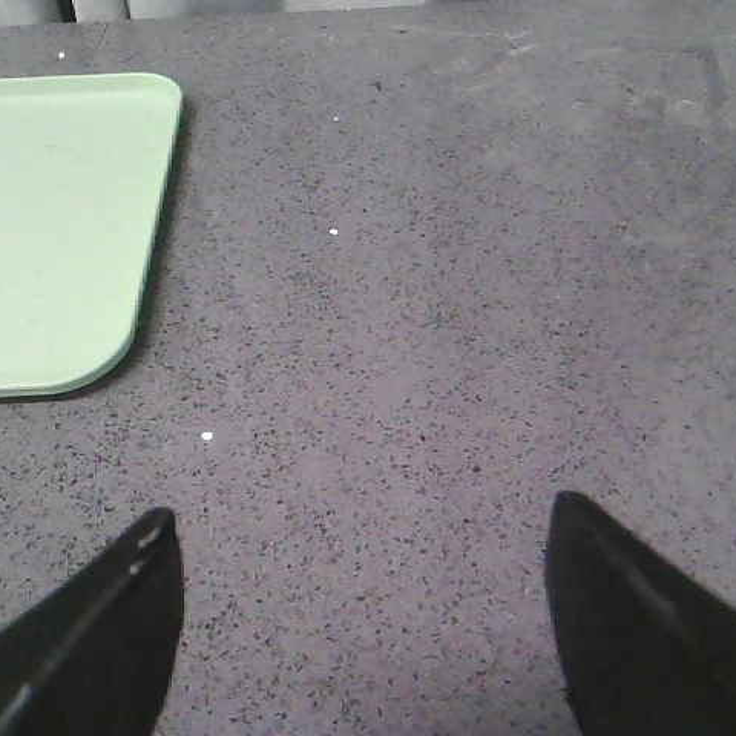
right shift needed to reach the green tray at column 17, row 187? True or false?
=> False
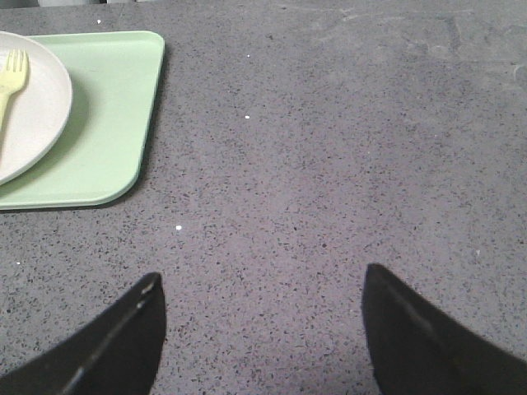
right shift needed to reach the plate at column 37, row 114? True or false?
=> False
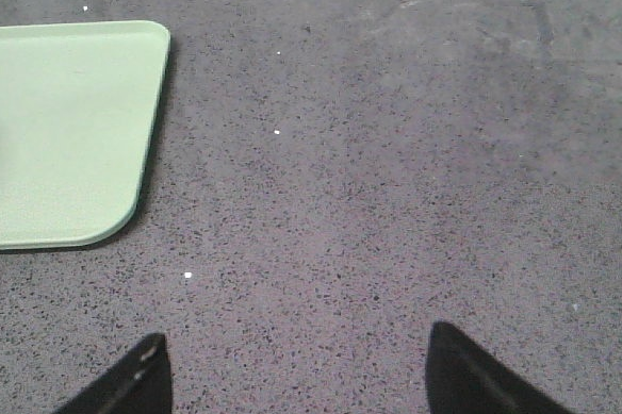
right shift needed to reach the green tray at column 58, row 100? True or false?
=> False
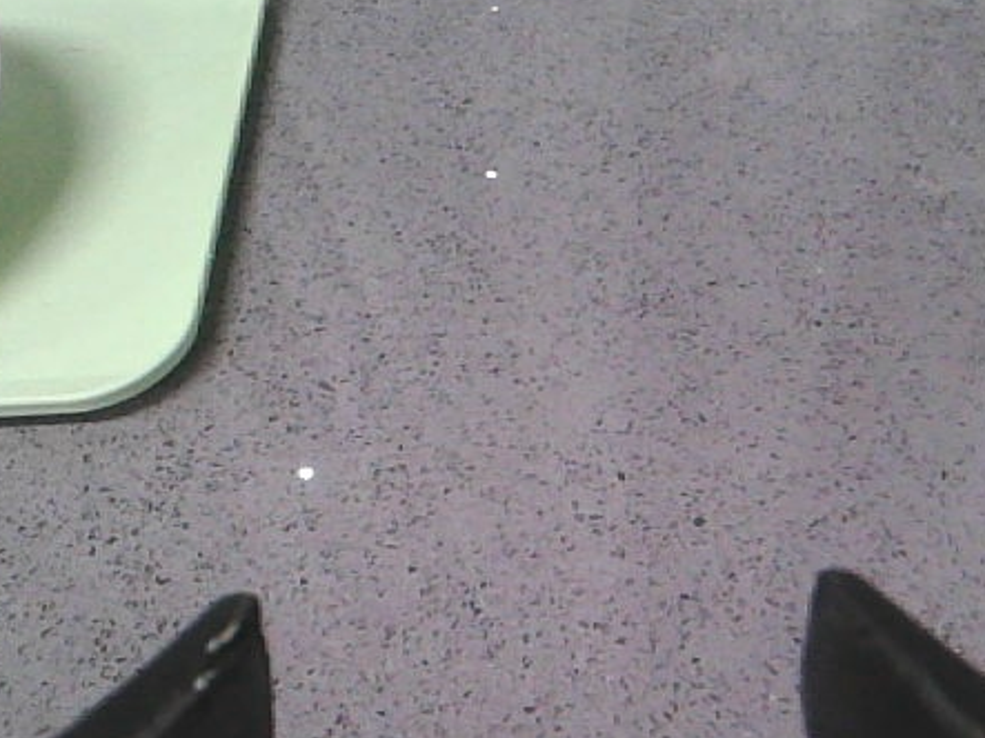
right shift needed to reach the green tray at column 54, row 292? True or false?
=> False
